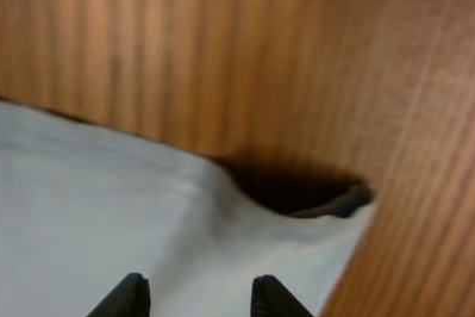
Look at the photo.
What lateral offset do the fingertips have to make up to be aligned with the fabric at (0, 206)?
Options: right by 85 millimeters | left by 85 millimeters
left by 85 millimeters
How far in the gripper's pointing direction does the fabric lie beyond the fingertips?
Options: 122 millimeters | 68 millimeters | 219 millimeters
68 millimeters
